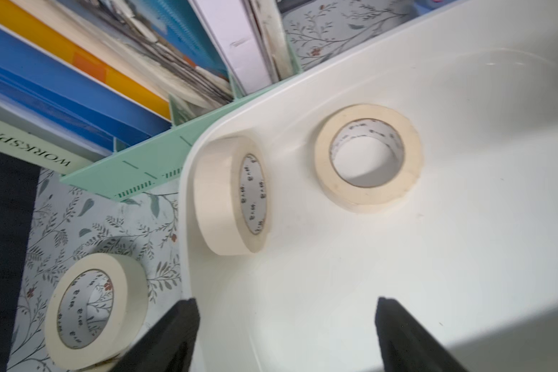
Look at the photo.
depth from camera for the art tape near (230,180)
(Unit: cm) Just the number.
21.1

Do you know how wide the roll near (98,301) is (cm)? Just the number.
12.1

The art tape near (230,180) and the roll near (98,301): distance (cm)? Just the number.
28.3

